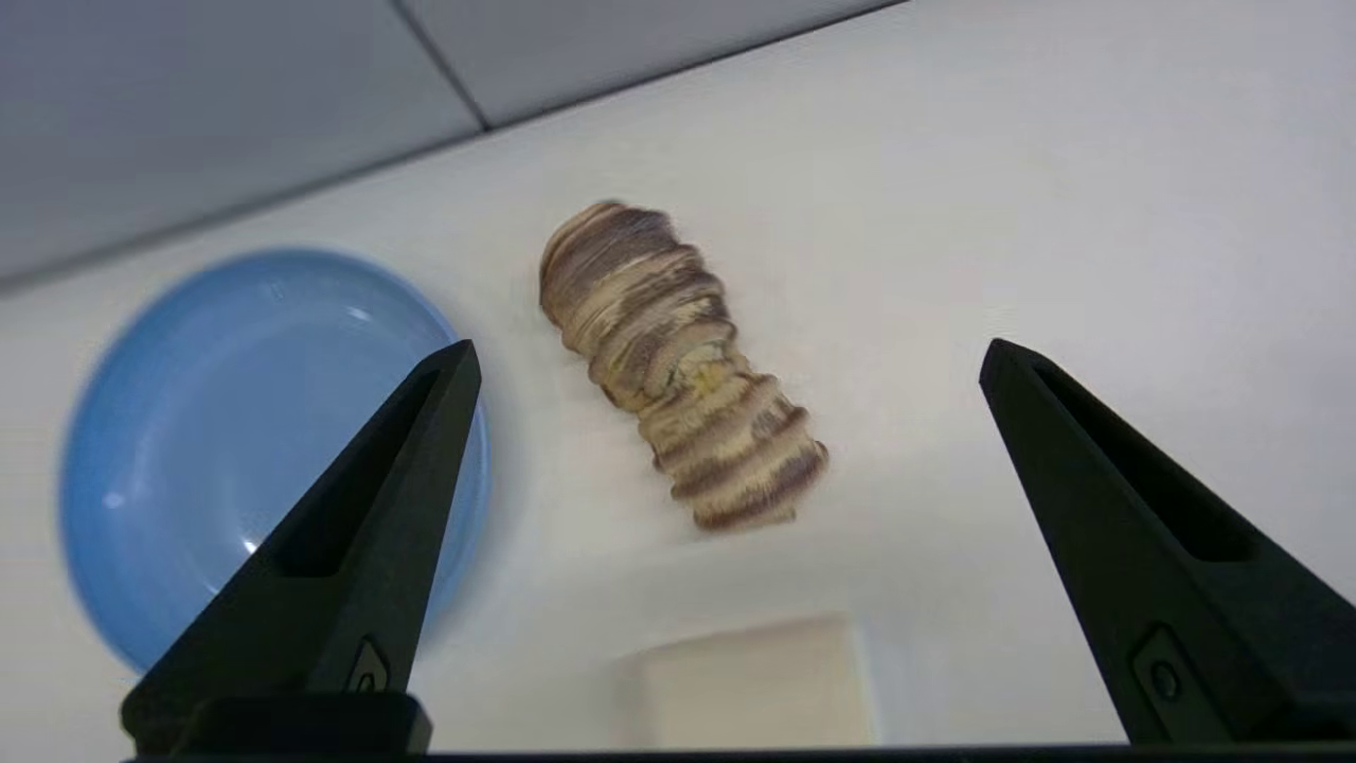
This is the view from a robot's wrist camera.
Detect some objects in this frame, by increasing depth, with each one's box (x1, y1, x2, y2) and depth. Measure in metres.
- beige square block: [641, 617, 875, 748]; 0.264 m
- brown striped bread roll: [540, 202, 827, 530]; 0.277 m
- blue plate: [60, 250, 489, 671]; 0.333 m

